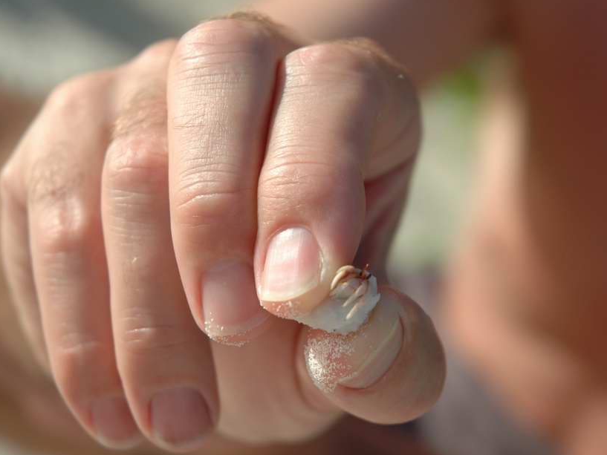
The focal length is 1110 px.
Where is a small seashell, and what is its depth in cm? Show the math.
Pixel: (345, 302)
Endpoints: (314, 327), (374, 276)
Size in pixels = √((374 − 314)² + (327 − 276)²) = 79 px
Actual size ≈ 1.3 cm
Depth = focal length × actual size ÷ size in pixels = 1110 × 1.3 ÷ 79 = 18.3 cm
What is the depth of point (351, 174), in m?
0.186
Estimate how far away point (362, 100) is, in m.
0.197
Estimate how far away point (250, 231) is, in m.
0.185
